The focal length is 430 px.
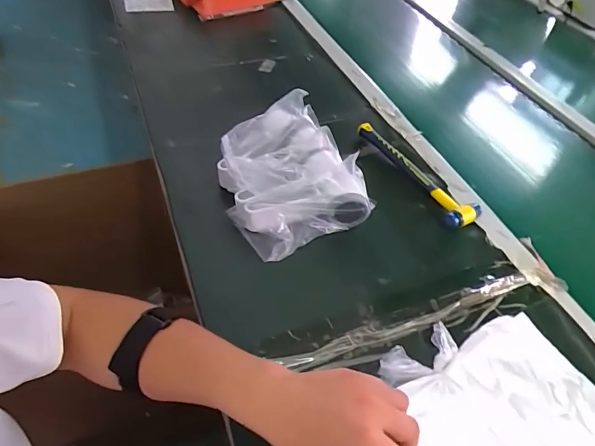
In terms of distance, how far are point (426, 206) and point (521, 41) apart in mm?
1520

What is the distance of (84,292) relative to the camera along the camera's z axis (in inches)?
15.51

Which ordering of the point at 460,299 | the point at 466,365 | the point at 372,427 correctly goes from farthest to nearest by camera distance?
1. the point at 460,299
2. the point at 466,365
3. the point at 372,427

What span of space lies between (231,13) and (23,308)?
893 mm

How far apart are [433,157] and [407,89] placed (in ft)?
5.132

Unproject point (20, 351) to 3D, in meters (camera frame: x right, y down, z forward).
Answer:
(-0.208, 0.097, 0.325)

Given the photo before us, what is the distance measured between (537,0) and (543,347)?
1.134 m

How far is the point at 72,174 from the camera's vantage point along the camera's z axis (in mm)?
890

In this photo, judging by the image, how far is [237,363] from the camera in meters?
0.359

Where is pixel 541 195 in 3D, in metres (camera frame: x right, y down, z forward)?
(1.072, -0.120, 1.897)

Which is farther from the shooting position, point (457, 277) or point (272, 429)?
point (457, 277)

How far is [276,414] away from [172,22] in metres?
0.954

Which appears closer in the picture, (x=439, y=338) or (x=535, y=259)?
(x=439, y=338)

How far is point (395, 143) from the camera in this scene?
0.743 meters

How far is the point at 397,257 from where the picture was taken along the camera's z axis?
569 mm

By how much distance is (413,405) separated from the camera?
384 millimetres

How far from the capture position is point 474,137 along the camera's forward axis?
7.714 feet

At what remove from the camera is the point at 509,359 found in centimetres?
41.6

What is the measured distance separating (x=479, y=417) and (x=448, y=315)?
5.62 inches

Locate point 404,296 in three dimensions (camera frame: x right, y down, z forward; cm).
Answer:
(13.2, 9.1, 53.4)

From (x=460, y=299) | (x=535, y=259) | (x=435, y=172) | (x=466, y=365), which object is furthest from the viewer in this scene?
(x=435, y=172)

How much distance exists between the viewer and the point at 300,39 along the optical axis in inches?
39.11

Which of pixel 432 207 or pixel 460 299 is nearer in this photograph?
pixel 460 299
